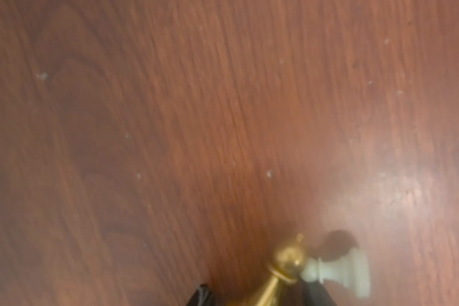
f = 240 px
Q: A puck slides from the pawn horizontally toward the left border of the image. Will it go over the image's central vertical line?
A: yes
Q: If I poke the pawn on its left side, will it slide toward the centre of the photo?
A: no
